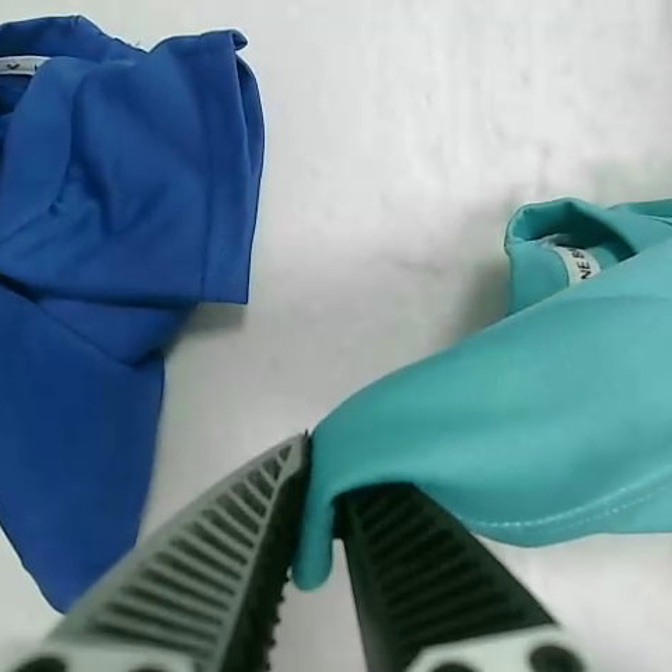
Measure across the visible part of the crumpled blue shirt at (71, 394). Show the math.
Actual size ≈ 23.1 cm
Endpoints: (51, 603), (108, 35)
Size in pixels = √((108 - 51)² + (603 - 35)²) = 571 px
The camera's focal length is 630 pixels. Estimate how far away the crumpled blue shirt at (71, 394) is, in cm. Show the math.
Depth = focal length · actual size / size in pixels = 630 · 23.1 / 571 = 25.5 cm
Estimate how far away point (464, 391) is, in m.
0.118
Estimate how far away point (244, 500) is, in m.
0.108
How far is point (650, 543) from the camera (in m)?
0.208
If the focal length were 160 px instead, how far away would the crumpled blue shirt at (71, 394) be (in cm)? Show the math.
Depth = focal length · actual size / size in pixels = 160 · 23.1 / 571 = 6.5 cm
